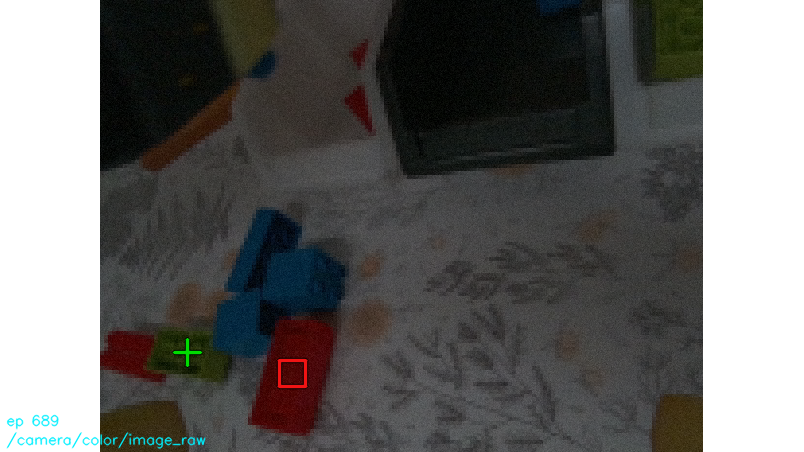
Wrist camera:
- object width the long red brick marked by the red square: 1.5 inches
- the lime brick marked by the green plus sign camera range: 12.9 inches
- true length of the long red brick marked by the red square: 2.5 inches
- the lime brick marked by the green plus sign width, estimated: 1.2 inches
